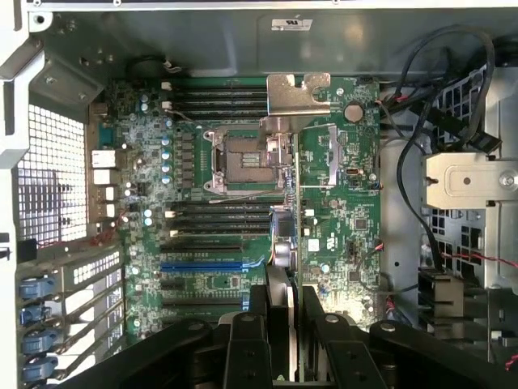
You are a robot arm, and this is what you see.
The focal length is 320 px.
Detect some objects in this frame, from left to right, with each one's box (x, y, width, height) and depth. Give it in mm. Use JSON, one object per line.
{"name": "blue plastic clip", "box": [19, 277, 38, 22], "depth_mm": 232}
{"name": "blue plastic clip", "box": [20, 305, 31, 20], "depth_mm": 230}
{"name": "blue plastic clip", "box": [22, 357, 36, 26], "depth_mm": 230}
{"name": "blue plastic clip", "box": [22, 330, 36, 25], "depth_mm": 231}
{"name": "green motherboard", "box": [106, 77, 274, 267], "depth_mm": 347}
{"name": "silver metal bracket", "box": [327, 125, 16, 61], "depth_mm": 297}
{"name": "silver metal bracket", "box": [422, 153, 96, 56], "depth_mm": 264}

